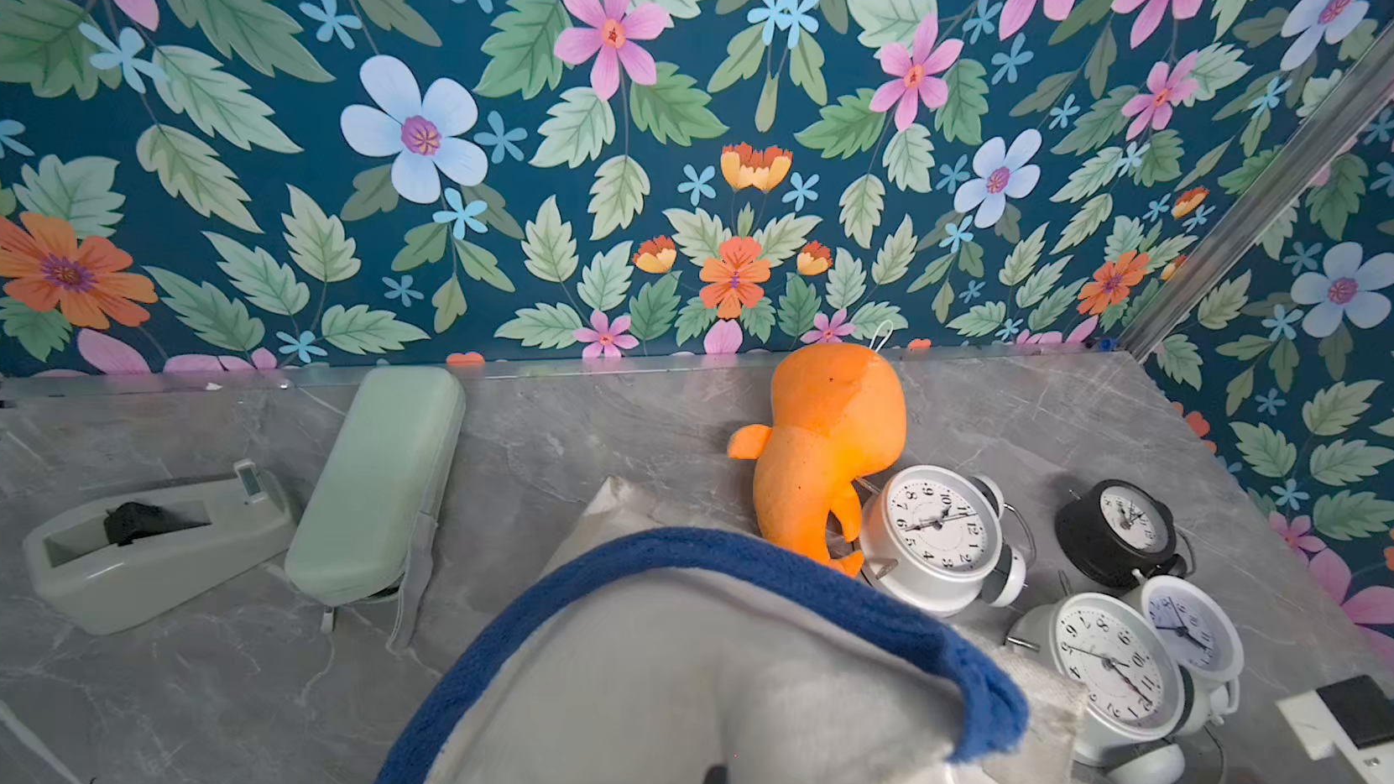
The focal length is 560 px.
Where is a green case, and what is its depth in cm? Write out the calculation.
Position in the image: (376, 483)
Edges: (349, 604), (399, 367)
Span in the image = sqrt((399 - 349)^2 + (604 - 367)^2) = 242 px
True span: about 16.9 cm
Depth = focal length * true span / span in the image = 560 * 16.9 / 242 = 39.1 cm
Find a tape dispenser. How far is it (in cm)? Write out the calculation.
Position in the image: (149, 540)
Edges: (143, 490), (181, 604)
Span in the image = sqrt((181 - 143)^2 + (604 - 490)^2) = 120 px
True span: about 7.1 cm
Depth = focal length * true span / span in the image = 560 * 7.1 / 120 = 33.1 cm
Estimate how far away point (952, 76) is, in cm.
44.9
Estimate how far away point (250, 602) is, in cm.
36.4
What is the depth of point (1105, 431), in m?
0.640
